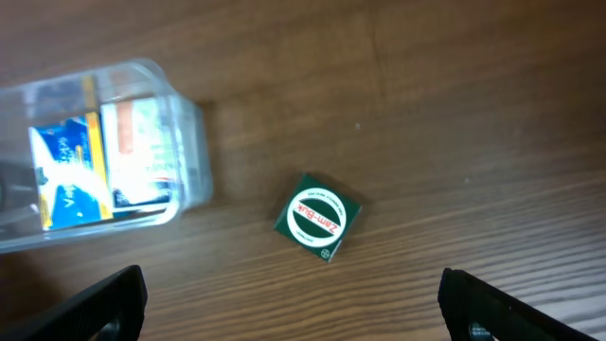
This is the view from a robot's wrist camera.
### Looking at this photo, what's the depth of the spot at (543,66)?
Roughly 29.5 cm.

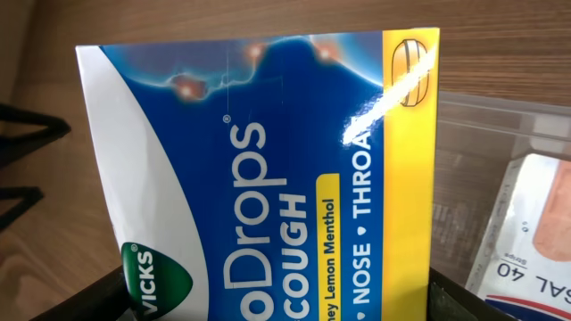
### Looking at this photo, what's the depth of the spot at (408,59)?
Roughly 6.0 cm.

